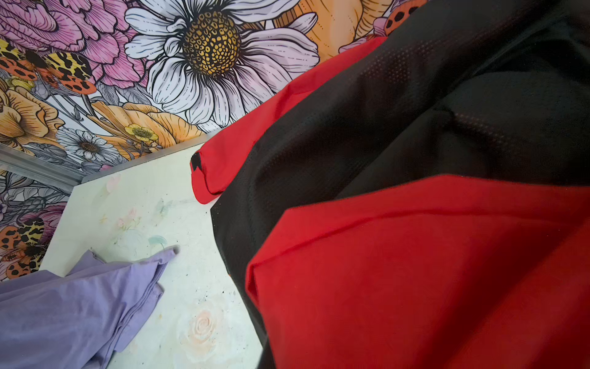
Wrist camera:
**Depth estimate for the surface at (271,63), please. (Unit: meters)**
0.344 m

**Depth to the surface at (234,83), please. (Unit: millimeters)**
374 mm

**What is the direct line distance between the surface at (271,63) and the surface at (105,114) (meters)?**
0.368 m

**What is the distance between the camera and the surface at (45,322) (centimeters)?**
32.3 cm

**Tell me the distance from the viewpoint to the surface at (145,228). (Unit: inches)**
16.5 in

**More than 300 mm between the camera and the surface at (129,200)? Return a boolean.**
true

